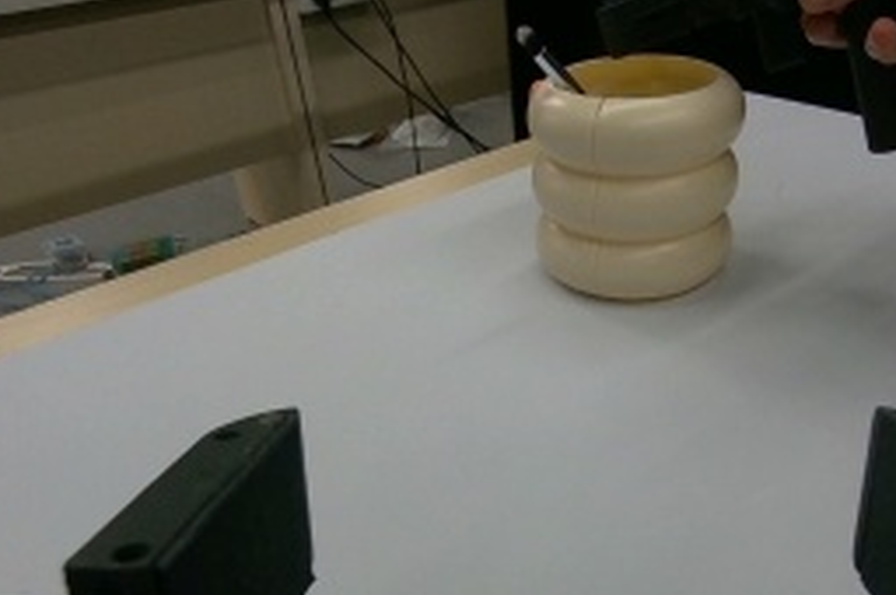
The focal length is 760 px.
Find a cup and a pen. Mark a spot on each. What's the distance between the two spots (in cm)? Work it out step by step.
Cup: at (635, 162), depth ≈ 33.7 cm
Pen: at (565, 82), depth ≈ 35.9 cm
Offset in the image plane ≈ 5.4 cm
Depth offset = 35.9 − 33.7 = 2.2 cm
Straight-line distance = √(offset in the image plane² + depth offset²) = √(5.4² + 2.2²) = 5.8 cm
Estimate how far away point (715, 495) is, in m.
0.275
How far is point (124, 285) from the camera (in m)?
0.477
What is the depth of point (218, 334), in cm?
38.7
